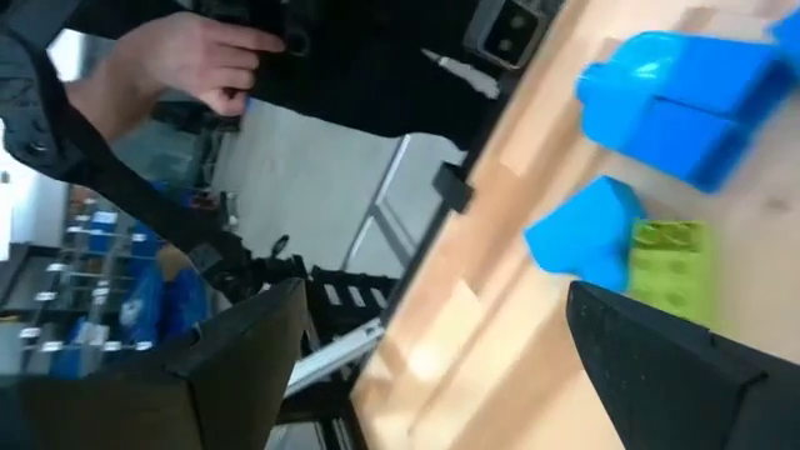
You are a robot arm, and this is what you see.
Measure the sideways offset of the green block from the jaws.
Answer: From here, 12.5 centimetres to the right.
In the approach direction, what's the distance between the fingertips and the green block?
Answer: 8.3 centimetres in the pointing direction.
